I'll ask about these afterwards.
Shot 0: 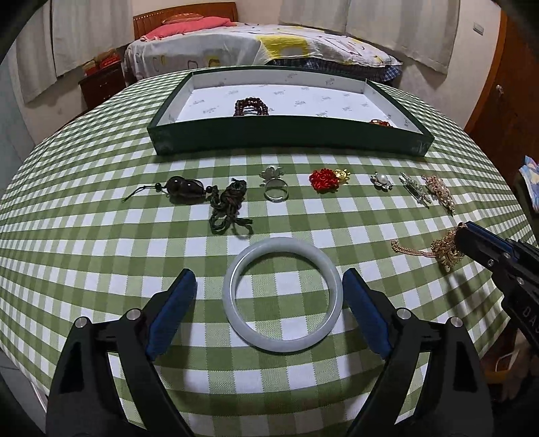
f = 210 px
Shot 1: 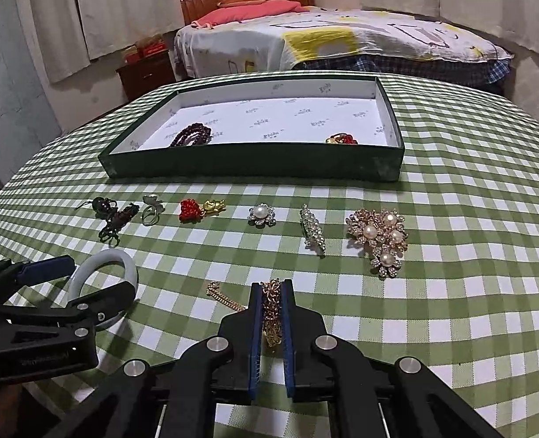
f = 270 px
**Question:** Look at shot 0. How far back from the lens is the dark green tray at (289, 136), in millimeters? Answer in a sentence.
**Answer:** That's 191 millimetres.

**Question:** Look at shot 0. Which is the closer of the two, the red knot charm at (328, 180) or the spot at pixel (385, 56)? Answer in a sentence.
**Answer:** The red knot charm at (328, 180) is nearer the lens.

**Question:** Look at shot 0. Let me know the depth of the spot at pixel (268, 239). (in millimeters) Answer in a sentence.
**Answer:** I'd say 133 millimetres.

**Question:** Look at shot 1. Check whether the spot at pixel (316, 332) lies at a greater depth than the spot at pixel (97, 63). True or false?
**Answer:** false

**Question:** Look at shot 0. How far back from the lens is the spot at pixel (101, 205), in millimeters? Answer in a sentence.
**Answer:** That's 148 millimetres.

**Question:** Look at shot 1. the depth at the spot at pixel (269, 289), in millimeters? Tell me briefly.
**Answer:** Close to 132 millimetres.

